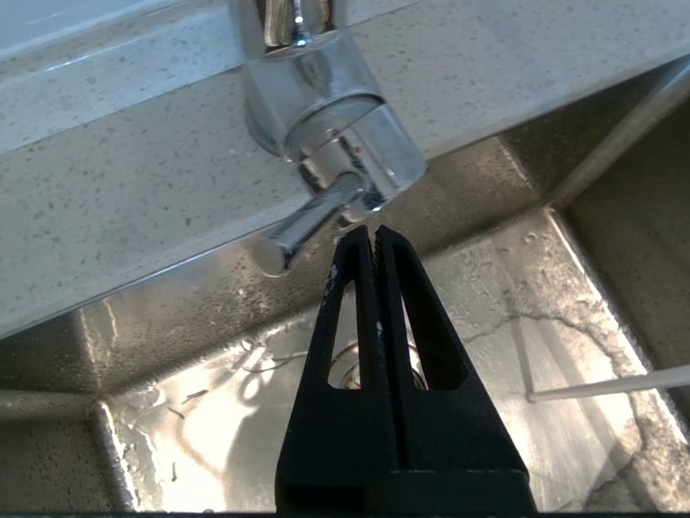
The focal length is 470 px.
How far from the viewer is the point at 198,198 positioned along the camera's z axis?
0.888 feet

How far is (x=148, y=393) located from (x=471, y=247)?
34.5 cm

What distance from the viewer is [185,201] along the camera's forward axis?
0.886 ft

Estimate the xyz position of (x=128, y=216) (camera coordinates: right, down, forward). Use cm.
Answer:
(-12.5, -2.5, 26.6)

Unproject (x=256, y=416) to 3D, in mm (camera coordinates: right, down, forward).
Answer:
(-81, 145, 425)

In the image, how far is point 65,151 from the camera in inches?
10.99

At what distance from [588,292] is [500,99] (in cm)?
27.1

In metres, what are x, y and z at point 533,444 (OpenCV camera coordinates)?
(0.173, 0.170, 0.427)

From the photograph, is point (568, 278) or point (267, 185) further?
point (568, 278)

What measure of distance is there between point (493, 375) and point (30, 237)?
1.269ft

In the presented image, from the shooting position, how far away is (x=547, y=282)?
0.470m

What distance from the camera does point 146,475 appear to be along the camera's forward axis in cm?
41.0

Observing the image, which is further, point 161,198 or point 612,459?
point 612,459

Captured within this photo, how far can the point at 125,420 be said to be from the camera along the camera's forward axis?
42.3 cm

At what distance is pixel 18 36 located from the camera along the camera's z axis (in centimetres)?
25.1

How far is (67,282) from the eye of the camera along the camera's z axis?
0.250 meters

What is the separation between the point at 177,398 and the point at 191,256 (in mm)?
224

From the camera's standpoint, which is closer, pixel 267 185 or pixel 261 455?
pixel 267 185

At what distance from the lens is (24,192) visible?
27.0 cm

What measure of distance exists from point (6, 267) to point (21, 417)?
15.3cm

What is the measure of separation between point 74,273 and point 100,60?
123 millimetres
